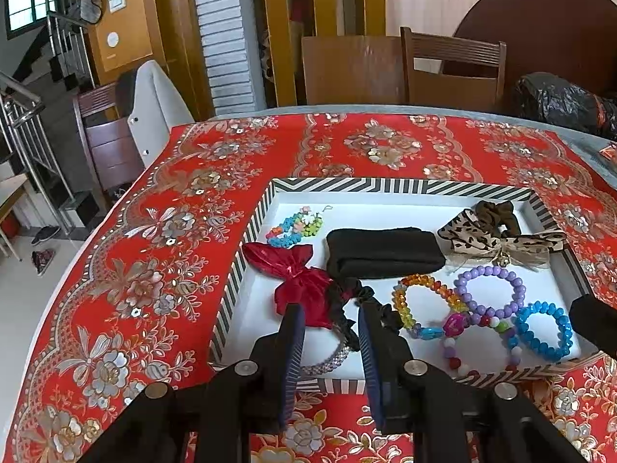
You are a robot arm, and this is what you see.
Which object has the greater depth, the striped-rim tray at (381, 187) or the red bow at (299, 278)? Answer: the striped-rim tray
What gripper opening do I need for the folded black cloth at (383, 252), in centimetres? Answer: 4.4 cm
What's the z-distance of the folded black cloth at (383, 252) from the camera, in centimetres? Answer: 26.1 cm
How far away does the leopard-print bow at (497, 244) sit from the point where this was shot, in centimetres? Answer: 27.0 cm
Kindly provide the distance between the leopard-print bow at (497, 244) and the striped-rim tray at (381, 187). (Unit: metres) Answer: 0.144 m
